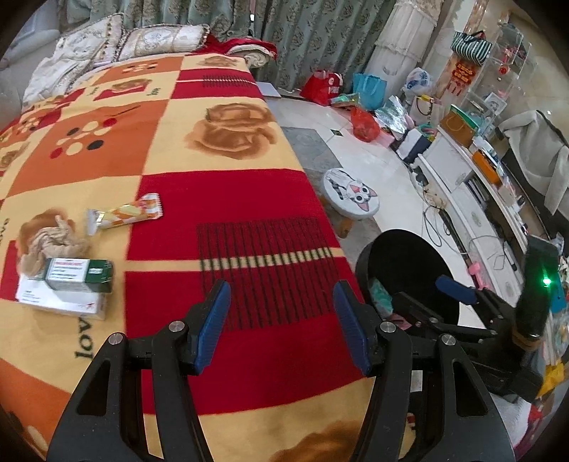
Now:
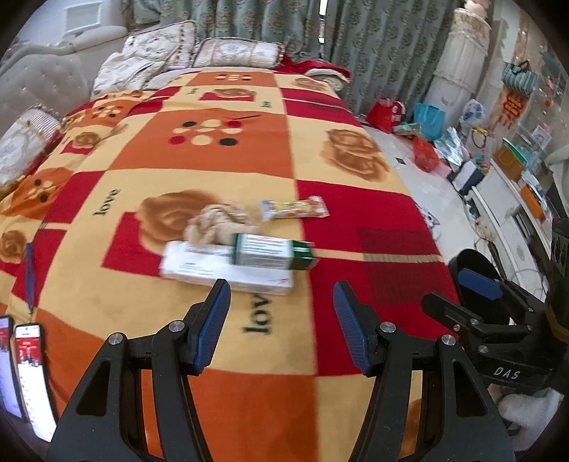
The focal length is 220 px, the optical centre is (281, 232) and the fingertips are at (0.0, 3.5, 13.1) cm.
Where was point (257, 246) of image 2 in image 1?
[60, 272]
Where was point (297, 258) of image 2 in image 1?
[87, 282]
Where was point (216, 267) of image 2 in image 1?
[43, 294]
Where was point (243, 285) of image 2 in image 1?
[63, 310]
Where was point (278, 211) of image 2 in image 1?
[102, 222]
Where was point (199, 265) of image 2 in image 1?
[33, 292]
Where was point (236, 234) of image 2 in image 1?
[50, 259]
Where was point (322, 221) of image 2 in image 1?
[155, 224]
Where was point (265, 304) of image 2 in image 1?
[88, 329]
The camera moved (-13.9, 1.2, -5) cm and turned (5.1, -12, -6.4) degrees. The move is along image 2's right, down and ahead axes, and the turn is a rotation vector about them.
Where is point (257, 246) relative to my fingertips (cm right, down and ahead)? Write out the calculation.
Match in image 1: (60, 272)
Lens distortion: too large to triangulate
Estimated depth ≈ 19.1 cm
Right of the camera = (x − centre x) × depth / focal length = (257 − 281) × 19.1 / 220 = -2.1 cm
Down from the camera = (y − centre y) × depth / focal length = (246 − 232) × 19.1 / 220 = 1.2 cm
Offset = (right, down, depth) − fingertips = (-2.1, 1.2, 19.1) − (0.0, 3.5, 13.1) = (-2.1, -2.3, 6.0) cm
Would closing now pinch that exact spot? no
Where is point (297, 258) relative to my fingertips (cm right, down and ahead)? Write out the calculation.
Match in image 1: (87, 282)
Lens distortion: too large to triangulate
Estimated depth ≈ 19.6 cm
Right of the camera = (x − centre x) × depth / focal length = (297 − 281) × 19.6 / 220 = 1.4 cm
Down from the camera = (y − centre y) × depth / focal length = (258 − 232) × 19.6 / 220 = 2.3 cm
Offset = (right, down, depth) − fingertips = (1.4, 2.3, 19.6) − (0.0, 3.5, 13.1) = (1.4, -1.2, 6.5) cm
Would closing now pinch that exact spot? no
